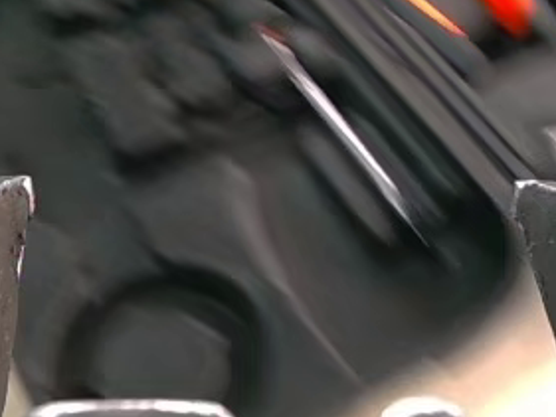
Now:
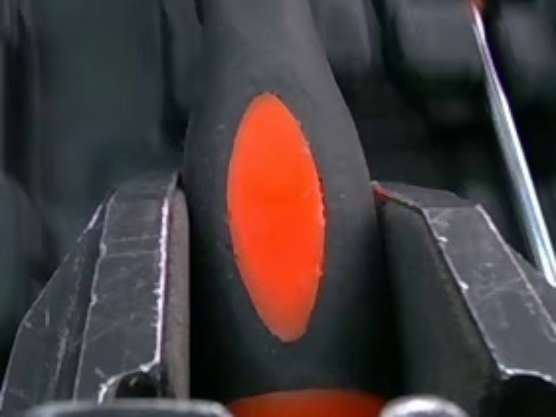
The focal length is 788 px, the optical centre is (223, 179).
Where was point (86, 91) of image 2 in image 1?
[53, 172]
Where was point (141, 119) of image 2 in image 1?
[97, 175]
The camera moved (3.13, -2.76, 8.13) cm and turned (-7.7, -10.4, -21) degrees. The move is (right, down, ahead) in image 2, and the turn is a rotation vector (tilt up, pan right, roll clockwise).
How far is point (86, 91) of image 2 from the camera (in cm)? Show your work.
Match in image 1: (53, 172)
Lens distortion: small
With the camera's turn undone = (53, 172) rotated by (7.7, 10.4, 21) degrees = (227, 34)
Disparity in x = 227 − 86 = 141 px
Pixels from centre = 227 − 223 = 4 px
Depth = (focal length × move right − pixels from centre × move ahead) / disparity = (788 × 3.13 − 4 × 8.13) / 141 = (2466.44 − 32.52) / 141 = 2433.92 / 141 = 17.3 cm
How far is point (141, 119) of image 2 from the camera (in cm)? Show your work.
Match in image 1: (97, 175)
Lens distortion: small
With the camera's turn undone = (97, 175) rotated by (7.7, 10.4, 21) degrees = (267, 52)
Disparity in x = 267 − 141 = 126 px
Pixels from centre = 267 − 223 = 44 px
Depth = (focal length × move right − pixels from centre × move ahead) / disparity = (788 × 3.13 − 44 × 8.13) / 126 = (2466.44 − 357.72) / 126 = 2108.72 / 126 = 16.7 cm
